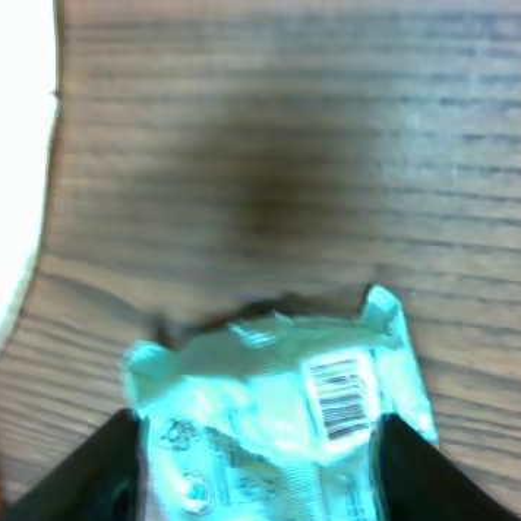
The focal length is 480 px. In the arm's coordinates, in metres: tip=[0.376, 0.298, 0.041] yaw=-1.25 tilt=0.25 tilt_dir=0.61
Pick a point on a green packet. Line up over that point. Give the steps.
Green packet: at (264, 401)
Where the gripper would land: (273, 408)
Error right in the picture ≈ -0.002 m
Error up in the picture ≈ 0.002 m
Picture right, in the arm's axes = (cos(yaw), sin(yaw)) = (cos(-1.25), sin(-1.25)) = (0.315, -0.949)
Picture up, in the arm's axes = (-sin(yaw), cos(yaw)) = (0.949, 0.315)
Move = error right * picture right + error up * picture up = -0.002 * (0.315, -0.949) + 0.002 * (0.949, 0.315) = (0.001, 0.003) m
Goal = tip + move = (0.376, 0.298) + (0.001, 0.003) = (0.377, 0.301) m
Distance to move = sqrt(0.001^2 + 0.003^2) = 0.003 m
Lined up to begin with (within 0.02 m)? 0.003 < 0.02, so yes
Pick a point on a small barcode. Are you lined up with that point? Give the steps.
Small barcode: at (338, 381)
Where the gripper would land: (273, 408)
Error right in the picture ≈ 0.015 m
Error up in the picture ≈ 0.006 m
Picture right, in the arm's axes = (cos(yaw), sin(yaw)) = (cos(-1.25), sin(-1.25)) = (0.315, -0.949)
Picture up, in the arm's axes = (-sin(yaw), cos(yaw)) = (0.949, 0.315)
Move = error right * picture right + error up * picture up = 0.015 * (0.315, -0.949) + 0.006 * (0.949, 0.315) = (0.010, -0.012) m
Goal = tip + move = (0.376, 0.298) + (0.010, -0.012) = (0.386, 0.286) m
Distance to move = sqrt(0.010^2 + (-0.012)^2) = 0.016 m
Lined up (within 0.02 m)? 0.016 < 0.02, so yes
